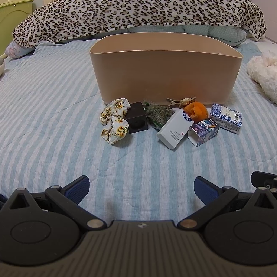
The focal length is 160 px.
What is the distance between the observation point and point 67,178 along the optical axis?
0.691 ft

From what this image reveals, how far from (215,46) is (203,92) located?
18.1 centimetres

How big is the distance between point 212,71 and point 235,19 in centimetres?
69.2

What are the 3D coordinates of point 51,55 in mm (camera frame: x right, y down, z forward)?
(-423, -402, 610)

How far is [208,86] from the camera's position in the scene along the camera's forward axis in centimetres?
26.4

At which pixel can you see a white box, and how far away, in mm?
[174,130], 232 mm

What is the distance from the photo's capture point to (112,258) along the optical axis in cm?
4.1

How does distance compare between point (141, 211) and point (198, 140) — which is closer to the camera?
point (141, 211)

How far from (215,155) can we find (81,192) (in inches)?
7.84

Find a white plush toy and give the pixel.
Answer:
(276,81)

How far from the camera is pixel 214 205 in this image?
0.071 metres

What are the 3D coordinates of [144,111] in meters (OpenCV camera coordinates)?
(0.009, -0.043, 0.250)

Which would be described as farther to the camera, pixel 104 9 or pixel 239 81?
pixel 104 9

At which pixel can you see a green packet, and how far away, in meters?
(157, 113), 0.249 meters

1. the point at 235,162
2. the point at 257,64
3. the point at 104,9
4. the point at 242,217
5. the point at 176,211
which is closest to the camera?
the point at 242,217

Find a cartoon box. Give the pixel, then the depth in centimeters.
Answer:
(203, 131), 22.8 centimeters

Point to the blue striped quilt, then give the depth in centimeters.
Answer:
[56,127], 27.5 centimeters

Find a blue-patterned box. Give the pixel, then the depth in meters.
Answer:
(226,118), 0.250 meters

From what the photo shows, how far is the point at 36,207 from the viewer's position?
64 millimetres

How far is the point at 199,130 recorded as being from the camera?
0.229 meters

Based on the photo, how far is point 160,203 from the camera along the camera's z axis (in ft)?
0.624

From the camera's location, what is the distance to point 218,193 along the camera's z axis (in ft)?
0.308

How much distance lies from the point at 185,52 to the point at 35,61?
69.5 cm
